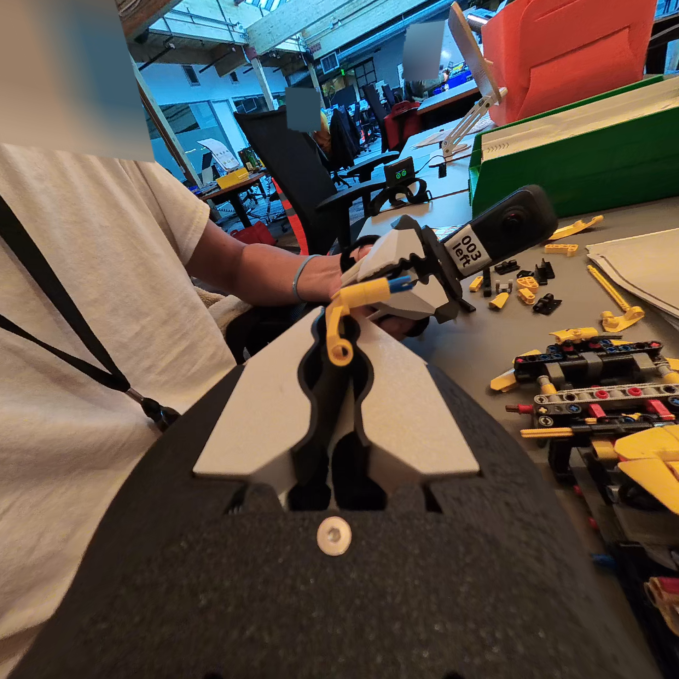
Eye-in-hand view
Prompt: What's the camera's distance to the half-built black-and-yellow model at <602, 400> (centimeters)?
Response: approx. 17.2 centimeters

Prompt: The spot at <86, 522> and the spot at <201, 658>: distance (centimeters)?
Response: approx. 27.4 centimeters

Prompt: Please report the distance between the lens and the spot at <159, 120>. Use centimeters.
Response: approx. 461.2 centimeters

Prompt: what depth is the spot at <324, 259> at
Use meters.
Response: approx. 0.408 meters

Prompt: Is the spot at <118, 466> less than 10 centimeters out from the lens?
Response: no

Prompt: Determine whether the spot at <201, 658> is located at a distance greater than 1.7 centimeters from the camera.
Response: yes

